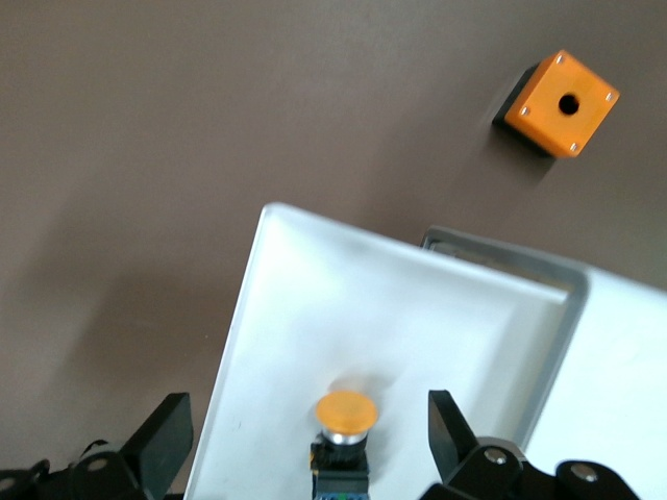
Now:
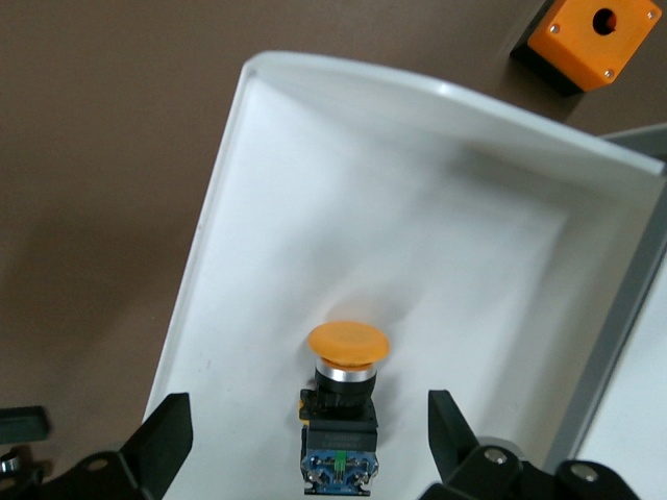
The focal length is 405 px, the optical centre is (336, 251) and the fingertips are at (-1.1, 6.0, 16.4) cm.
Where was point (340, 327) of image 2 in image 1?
[340, 399]
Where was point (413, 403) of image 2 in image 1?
[400, 449]
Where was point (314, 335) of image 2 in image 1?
[320, 406]
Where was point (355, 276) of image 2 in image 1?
[352, 357]
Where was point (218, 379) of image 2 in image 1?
[247, 436]
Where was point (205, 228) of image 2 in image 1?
[237, 324]
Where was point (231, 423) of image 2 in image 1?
[258, 468]
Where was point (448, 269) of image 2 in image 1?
[423, 348]
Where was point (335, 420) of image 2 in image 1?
[337, 471]
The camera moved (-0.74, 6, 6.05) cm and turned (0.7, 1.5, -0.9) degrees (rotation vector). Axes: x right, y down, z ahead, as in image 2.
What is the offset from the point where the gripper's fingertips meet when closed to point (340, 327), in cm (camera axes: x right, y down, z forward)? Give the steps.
In image 1: (340, 399)
Lens distortion: small
With the camera's turn undone = (340, 399) rotated by (-0.7, -1.5, 0.9) degrees = (327, 405)
Disparity in y = 405 - 327 = 78 px
Pixels from centre = 405 - 251 = 154 px
Depth = (focal length * move down - pixels from centre * move ahead) / disparity = (405 * 6 - 154 * 6.05) / 78 = (2430 - 931.7) / 78 = 1498.3 / 78 = 19.2 cm
Right of the camera = (x - centre x) * depth / focal length = (340 - 336) * 19.2 / 405 = 0.2 cm
Down from the camera = (y - centre y) * depth / focal length = (327 - 251) * 19.2 / 405 = 3.6 cm
Offset = (right, down, depth) - fingertips = (0.2, 3.6, 19.2) - (-1.1, 6.0, 16.4) = (1.3, -2.4, 2.8) cm
Between the fingers? no
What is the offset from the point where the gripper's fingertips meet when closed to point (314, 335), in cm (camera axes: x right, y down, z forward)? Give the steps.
In image 1: (320, 406)
Lens distortion: small
With the camera's turn undone = (320, 406) rotated by (-0.7, -1.5, 0.9) degrees = (307, 412)
Disparity in y = 412 - 335 = 77 px
Pixels from centre = 412 - 251 = 161 px
Depth = (focal length * move down - pixels from centre * move ahead) / disparity = (405 * 6 - 161 * 6.05) / 77 = (2430 - 974.05) / 77 = 1455.95 / 77 = 18.9 cm
Right of the camera = (x - centre x) * depth / focal length = (314 - 336) * 18.9 / 405 = -1.0 cm
Down from the camera = (y - centre y) * depth / focal length = (335 - 251) * 18.9 / 405 = 3.9 cm
Offset = (right, down, depth) - fingertips = (-1.0, 3.9, 18.9) - (-1.1, 6.0, 16.4) = (0.1, -2.1, 2.5) cm
Between the fingers? no
